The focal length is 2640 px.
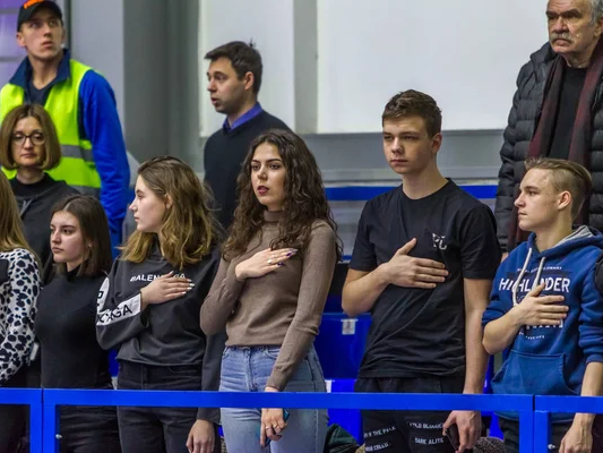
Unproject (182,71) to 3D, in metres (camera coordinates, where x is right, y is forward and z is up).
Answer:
(-0.75, 16.67, 0.98)

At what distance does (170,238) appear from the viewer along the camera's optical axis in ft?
32.7

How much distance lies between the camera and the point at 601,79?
1028 cm

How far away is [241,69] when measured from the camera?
13665mm

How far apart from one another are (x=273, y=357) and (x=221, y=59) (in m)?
4.84

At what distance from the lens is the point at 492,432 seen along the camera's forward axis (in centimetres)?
1047

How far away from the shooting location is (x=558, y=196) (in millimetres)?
9012

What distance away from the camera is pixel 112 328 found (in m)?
9.87

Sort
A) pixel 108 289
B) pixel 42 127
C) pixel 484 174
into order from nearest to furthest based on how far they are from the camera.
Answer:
pixel 108 289, pixel 42 127, pixel 484 174

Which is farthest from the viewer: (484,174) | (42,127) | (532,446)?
(484,174)

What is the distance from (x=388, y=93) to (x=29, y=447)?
7.11 metres

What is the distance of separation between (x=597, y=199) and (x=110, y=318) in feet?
6.40

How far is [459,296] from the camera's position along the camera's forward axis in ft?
30.1

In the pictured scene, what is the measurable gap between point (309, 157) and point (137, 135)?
645 centimetres

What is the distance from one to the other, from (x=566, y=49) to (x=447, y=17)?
5.13m

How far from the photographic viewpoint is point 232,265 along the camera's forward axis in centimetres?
945

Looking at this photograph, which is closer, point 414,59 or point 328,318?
point 328,318

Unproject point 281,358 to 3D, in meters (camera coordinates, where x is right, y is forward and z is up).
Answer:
(-0.07, 8.93, -0.45)

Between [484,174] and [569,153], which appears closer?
[569,153]

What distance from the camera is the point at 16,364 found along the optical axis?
34.6 ft

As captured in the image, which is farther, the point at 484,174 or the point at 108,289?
the point at 484,174

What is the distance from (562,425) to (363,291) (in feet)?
5.31

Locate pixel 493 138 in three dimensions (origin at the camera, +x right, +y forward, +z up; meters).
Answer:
(1.09, 14.97, 0.50)
